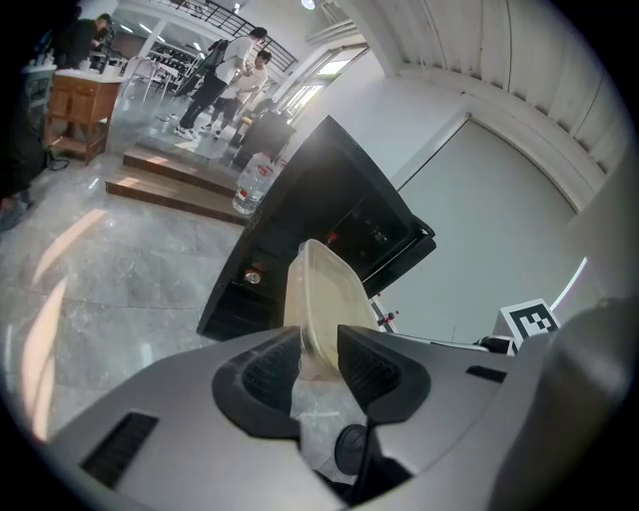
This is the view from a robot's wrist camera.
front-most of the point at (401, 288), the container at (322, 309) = container at (322, 309)
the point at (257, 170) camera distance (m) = 1.42
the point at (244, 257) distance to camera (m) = 0.39
